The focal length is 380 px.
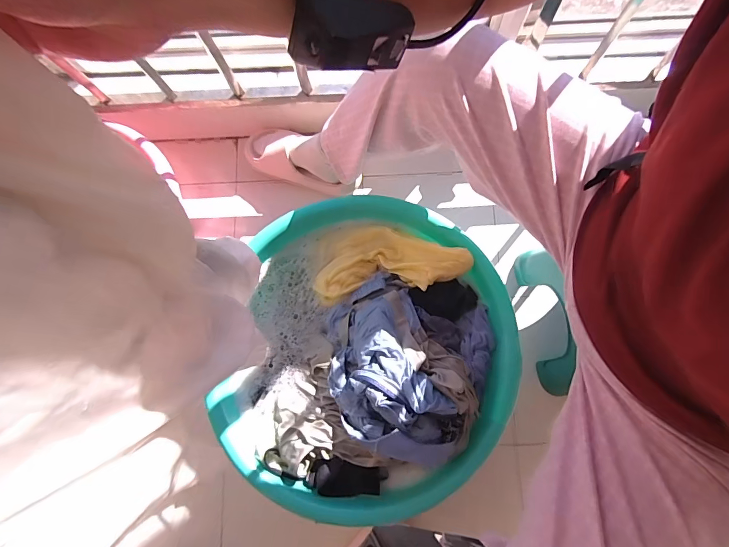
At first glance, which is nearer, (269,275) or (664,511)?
(664,511)

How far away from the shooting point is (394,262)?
699mm

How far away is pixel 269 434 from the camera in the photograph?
2.163 ft

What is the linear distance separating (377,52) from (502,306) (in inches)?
21.31

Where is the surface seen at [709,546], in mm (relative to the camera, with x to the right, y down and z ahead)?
(318, 252, 338)

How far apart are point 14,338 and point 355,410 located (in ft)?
1.610

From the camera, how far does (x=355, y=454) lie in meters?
0.618

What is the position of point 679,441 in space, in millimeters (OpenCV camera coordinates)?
(323, 171, 373)

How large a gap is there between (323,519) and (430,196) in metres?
0.657

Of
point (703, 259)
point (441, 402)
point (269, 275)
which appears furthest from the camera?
point (269, 275)

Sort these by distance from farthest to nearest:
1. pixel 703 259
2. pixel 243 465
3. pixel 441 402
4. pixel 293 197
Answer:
pixel 293 197
pixel 243 465
pixel 441 402
pixel 703 259

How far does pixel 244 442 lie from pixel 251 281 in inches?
11.73

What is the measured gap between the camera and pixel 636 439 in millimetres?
396

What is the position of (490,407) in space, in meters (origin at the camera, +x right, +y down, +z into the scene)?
(0.209, 0.219, 0.619)

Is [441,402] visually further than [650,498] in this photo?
Yes

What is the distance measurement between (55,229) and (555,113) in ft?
1.517

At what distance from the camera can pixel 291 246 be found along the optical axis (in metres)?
0.717

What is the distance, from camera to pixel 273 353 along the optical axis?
2.274ft

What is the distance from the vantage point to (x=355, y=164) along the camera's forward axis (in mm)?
710

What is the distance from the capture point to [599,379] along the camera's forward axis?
448mm

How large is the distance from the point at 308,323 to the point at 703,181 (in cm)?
59.8

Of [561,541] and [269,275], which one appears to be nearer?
[561,541]

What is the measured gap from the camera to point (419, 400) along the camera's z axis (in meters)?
0.553
